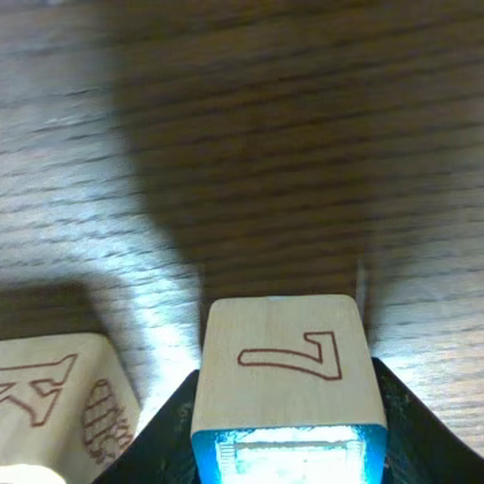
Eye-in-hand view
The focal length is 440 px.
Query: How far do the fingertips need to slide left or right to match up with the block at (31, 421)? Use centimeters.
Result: Roughly 4.3 centimeters to the left for the block at (31, 421).
